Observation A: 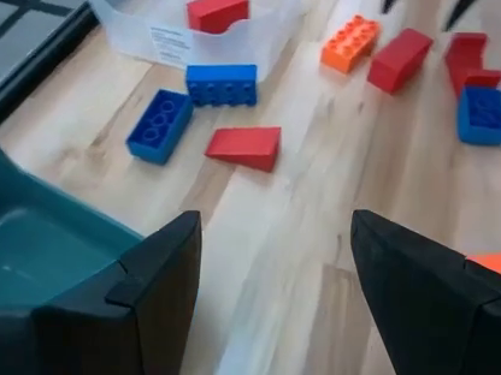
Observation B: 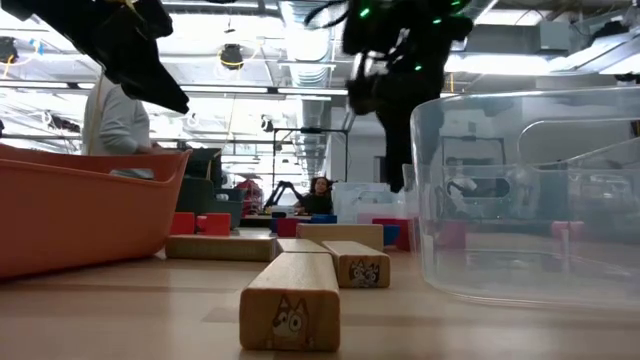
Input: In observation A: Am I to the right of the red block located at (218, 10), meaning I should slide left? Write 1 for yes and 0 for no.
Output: 1
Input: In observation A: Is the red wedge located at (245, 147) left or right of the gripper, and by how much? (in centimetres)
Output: 0.7 left
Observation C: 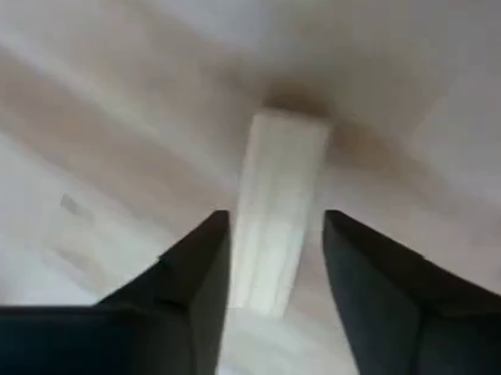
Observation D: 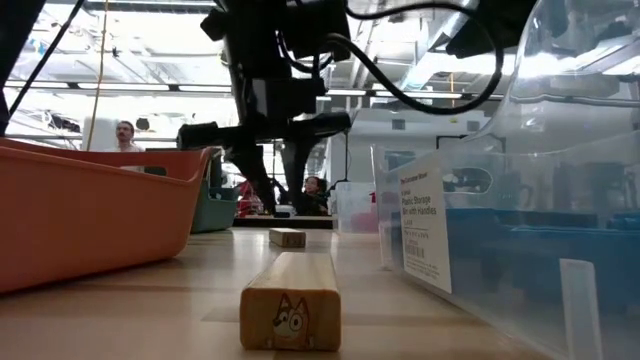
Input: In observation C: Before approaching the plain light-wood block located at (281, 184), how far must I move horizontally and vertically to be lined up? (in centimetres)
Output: 0.3 right and 0.5 up
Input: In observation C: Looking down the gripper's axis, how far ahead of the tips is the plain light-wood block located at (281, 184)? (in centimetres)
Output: 2.2
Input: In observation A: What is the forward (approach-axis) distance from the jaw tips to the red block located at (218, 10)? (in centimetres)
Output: 32.5
